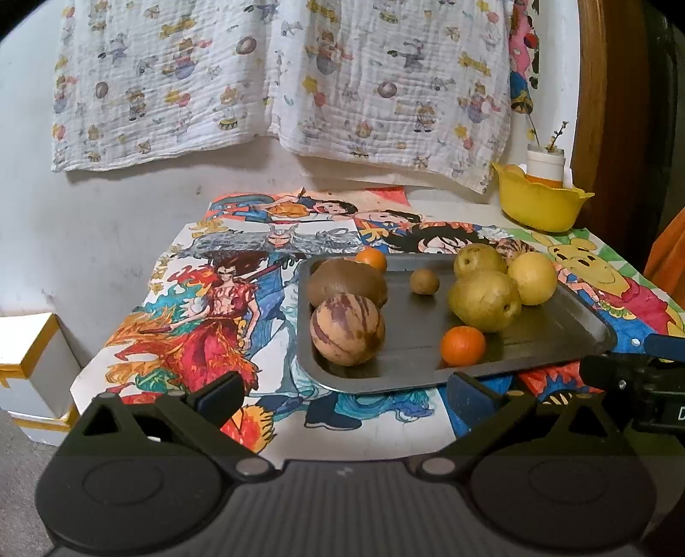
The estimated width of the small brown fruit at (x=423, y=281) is 3.0 cm.
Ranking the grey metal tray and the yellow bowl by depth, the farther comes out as the yellow bowl.
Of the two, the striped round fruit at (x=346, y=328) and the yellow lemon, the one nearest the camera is the striped round fruit.
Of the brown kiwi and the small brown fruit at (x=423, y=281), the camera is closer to the brown kiwi.
